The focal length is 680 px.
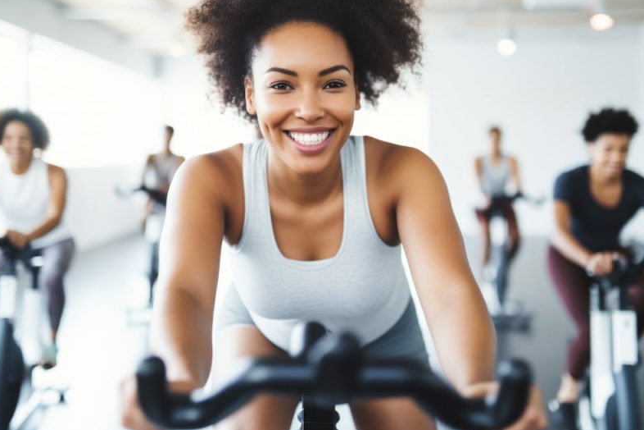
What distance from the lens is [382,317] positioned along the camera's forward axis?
1.41 m

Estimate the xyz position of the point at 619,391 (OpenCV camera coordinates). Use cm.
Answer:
(98, 58, 227)

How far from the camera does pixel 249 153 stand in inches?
55.1

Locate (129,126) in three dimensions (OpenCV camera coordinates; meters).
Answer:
(-3.18, -1.46, 11.23)

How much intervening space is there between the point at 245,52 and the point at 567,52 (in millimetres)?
10216

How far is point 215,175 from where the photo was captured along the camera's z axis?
4.32 ft

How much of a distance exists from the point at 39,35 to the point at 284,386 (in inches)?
289

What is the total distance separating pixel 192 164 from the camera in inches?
52.4

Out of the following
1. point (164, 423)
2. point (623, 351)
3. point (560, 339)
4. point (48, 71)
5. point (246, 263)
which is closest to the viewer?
point (164, 423)

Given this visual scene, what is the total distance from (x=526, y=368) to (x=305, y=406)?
1.83 feet

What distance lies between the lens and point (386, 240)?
135cm

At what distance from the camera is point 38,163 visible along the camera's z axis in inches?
144

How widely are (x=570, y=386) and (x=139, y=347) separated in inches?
101

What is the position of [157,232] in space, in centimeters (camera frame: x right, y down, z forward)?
(-122, 13, 505)

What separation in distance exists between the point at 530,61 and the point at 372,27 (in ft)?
32.4

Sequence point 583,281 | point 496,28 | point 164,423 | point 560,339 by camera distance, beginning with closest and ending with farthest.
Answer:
1. point 164,423
2. point 583,281
3. point 560,339
4. point 496,28

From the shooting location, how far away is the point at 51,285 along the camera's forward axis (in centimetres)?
354

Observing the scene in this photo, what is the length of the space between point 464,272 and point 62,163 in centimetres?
791

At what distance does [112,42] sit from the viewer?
979cm

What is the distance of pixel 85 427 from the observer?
3.10 meters

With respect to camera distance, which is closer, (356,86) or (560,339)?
(356,86)

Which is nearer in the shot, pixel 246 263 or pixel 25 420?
pixel 246 263

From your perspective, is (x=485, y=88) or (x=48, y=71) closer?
(x=48, y=71)
